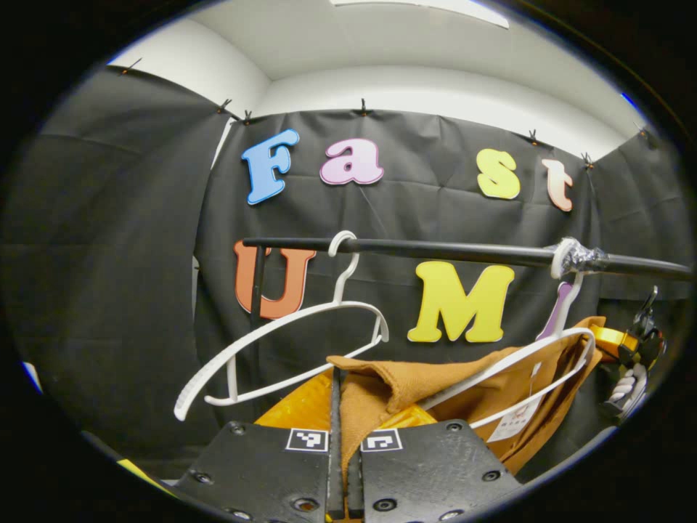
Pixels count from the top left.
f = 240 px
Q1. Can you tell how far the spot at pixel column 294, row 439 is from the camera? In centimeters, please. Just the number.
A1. 5.6

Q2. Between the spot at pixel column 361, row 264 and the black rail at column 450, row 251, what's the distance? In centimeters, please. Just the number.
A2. 48.8

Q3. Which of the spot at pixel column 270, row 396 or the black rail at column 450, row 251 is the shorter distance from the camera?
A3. black rail at column 450, row 251

